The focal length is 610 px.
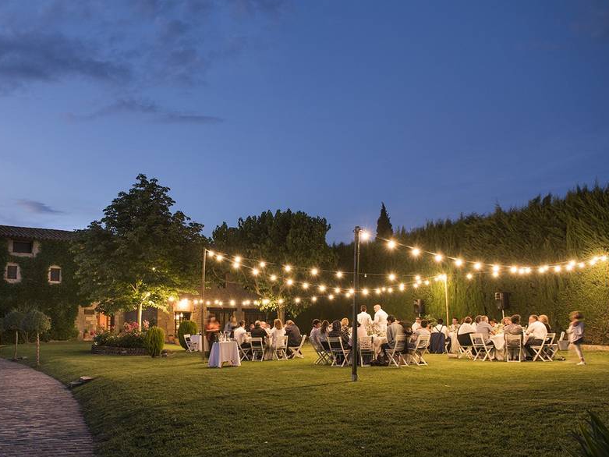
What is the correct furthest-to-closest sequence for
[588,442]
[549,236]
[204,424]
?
[549,236] → [204,424] → [588,442]

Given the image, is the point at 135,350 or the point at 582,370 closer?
the point at 582,370

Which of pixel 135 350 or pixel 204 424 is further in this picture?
pixel 135 350

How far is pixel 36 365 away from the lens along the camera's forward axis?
19.4 metres

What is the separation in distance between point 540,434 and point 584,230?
1376cm

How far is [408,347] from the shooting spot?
48.7 ft

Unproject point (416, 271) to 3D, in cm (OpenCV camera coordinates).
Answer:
(483, 183, 2646)

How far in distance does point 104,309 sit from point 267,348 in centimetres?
1087

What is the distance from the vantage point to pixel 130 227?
2511cm

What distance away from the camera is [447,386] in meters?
10.2

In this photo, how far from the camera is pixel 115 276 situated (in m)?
23.9

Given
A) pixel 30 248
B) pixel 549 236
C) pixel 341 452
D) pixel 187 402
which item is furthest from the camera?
pixel 30 248

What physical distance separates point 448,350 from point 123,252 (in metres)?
13.0

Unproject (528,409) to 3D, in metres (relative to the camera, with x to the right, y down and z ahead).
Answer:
(2.74, 2.21, 7.58)

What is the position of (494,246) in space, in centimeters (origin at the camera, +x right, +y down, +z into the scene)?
(675, 63, 2193)

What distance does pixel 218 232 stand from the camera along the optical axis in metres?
32.9

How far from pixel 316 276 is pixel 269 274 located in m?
2.39

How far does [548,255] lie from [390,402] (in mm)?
13132

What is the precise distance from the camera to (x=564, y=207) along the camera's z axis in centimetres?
1956

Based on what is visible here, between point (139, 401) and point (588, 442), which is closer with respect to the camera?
point (588, 442)

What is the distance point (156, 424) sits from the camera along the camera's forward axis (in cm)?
772

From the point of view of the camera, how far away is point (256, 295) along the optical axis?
37746 mm

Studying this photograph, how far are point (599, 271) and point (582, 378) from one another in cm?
856
